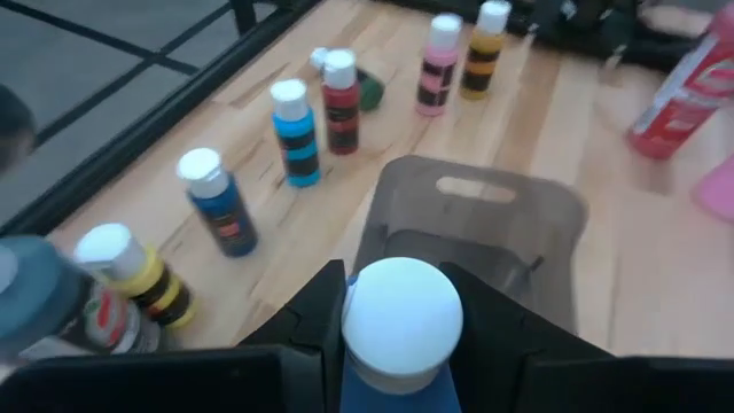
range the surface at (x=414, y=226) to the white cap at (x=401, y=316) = 23.3 cm
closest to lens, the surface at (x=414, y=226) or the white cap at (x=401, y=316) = the white cap at (x=401, y=316)
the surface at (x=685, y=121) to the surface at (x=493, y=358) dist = 39.8 cm
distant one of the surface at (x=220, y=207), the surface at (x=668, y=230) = the surface at (x=668, y=230)
